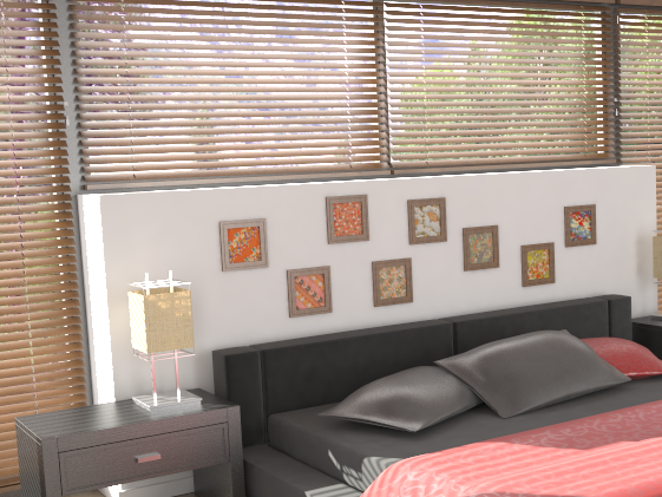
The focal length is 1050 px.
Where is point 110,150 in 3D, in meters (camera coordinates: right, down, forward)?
(-0.88, -0.39, 4.30)

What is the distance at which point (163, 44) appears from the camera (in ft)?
14.4

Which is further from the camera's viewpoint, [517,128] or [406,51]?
[517,128]

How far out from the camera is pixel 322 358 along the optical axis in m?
4.27

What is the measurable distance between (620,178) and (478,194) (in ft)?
2.93

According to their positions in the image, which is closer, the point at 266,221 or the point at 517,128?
the point at 266,221

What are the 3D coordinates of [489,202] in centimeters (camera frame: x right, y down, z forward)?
(74, -22, 486)

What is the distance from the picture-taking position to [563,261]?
16.7ft

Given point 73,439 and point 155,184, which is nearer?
point 73,439

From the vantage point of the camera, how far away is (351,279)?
4.52 m

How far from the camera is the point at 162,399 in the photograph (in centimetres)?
391

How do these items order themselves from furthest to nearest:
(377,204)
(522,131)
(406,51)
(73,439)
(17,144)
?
(522,131), (406,51), (377,204), (17,144), (73,439)

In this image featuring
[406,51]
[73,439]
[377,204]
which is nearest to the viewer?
[73,439]

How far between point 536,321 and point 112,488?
2005 mm

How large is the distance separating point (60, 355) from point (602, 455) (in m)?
2.21

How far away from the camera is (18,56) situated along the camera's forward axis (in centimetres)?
417

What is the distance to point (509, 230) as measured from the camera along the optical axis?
4.92 m

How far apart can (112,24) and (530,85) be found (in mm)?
2176

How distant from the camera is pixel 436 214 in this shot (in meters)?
4.72

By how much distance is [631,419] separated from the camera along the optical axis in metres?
3.59

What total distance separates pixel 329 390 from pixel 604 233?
1.79 m

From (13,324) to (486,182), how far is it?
215 cm

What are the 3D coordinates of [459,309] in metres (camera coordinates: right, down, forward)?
(0.60, 0.28, 4.81)
